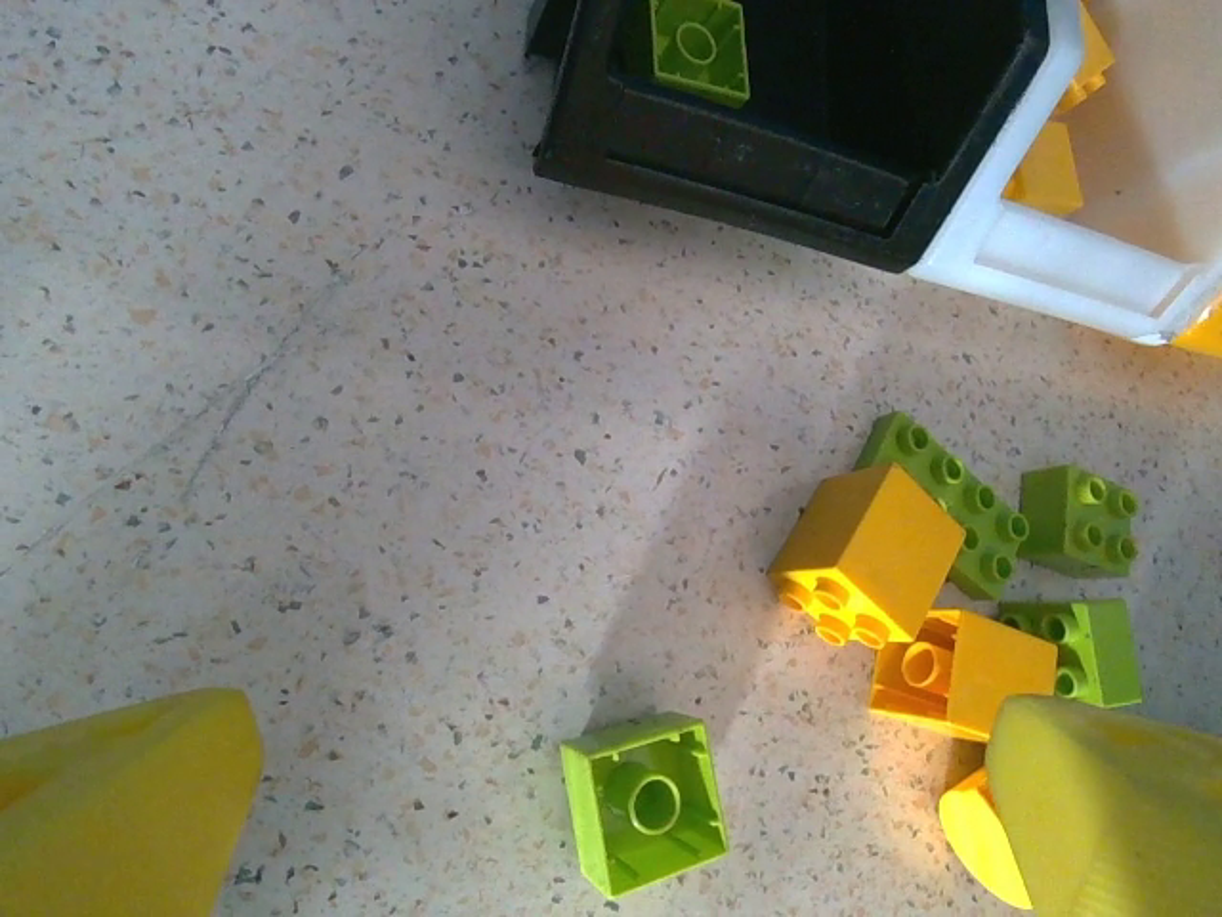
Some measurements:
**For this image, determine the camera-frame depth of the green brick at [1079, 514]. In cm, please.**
From the viewpoint of this photo, the green brick at [1079, 514] is 24.8 centimetres away.

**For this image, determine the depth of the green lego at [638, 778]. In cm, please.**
From the viewpoint of this photo, the green lego at [638, 778] is 17.2 centimetres away.

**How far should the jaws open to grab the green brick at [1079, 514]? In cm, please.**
The green brick at [1079, 514] measures 3.6 centimetres across.

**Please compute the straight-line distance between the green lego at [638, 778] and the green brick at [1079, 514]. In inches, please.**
The distance from the green lego at [638, 778] to the green brick at [1079, 514] is 7.0 inches.

